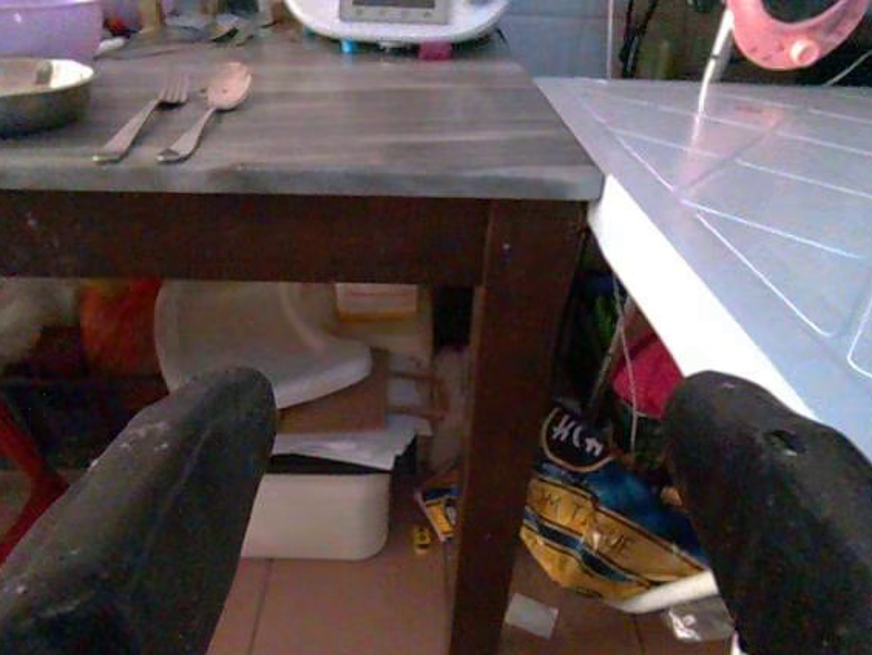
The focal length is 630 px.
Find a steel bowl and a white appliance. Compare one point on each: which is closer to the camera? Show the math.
Steel bowl: pixel (2, 96), depth: about 39.1 cm
White appliance: pixel (369, 22), depth: about 69.7 cm
Comparison: 39.1 < 69.7
Closer: steel bowl
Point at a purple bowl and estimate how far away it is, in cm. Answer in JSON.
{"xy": [57, 30], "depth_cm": 50.3}
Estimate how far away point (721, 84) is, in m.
0.647
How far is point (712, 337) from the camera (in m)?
0.260
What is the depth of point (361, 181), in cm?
39.1
